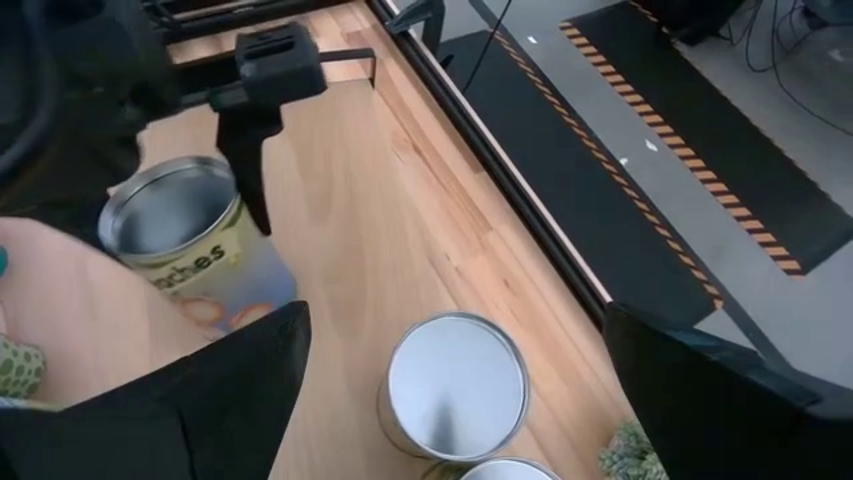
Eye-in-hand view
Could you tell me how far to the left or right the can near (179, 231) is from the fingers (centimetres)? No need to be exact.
13 centimetres left.

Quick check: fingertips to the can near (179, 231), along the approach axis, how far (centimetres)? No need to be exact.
About 11 centimetres.

